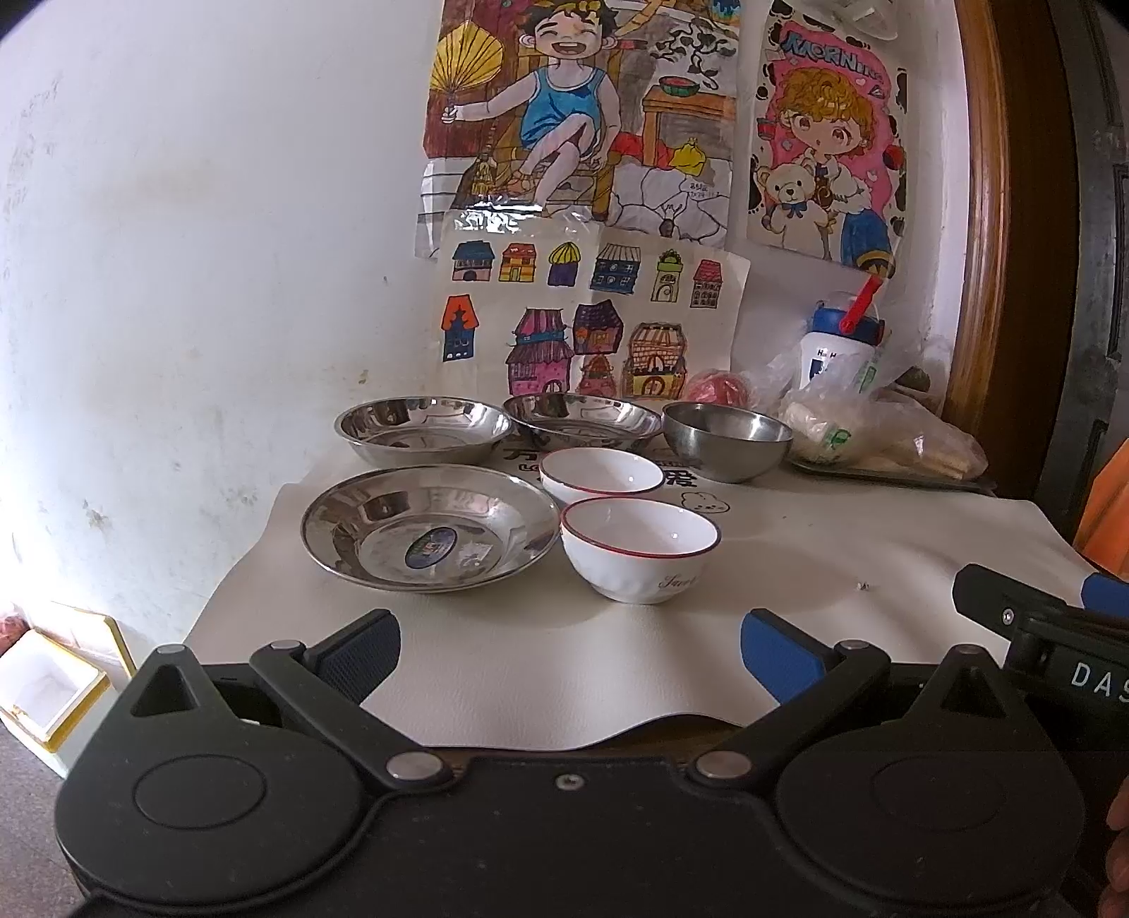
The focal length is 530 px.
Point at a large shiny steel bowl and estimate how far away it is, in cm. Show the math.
Location: (719, 441)
Edges: (664, 432), (784, 456)
Size in pixels = sqrt((784 - 664)^2 + (456 - 432)^2) = 122 px
True size: about 10.9 cm
Depth = focal length * true size / size in pixels = 530 * 10.9 / 122 = 47.4 cm
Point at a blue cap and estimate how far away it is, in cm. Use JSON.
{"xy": [825, 320], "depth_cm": 57.8}
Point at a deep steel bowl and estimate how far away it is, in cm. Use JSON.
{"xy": [617, 419], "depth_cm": 55.2}
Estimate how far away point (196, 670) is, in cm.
7.4
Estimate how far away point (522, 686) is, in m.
0.212
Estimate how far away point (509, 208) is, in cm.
54.6
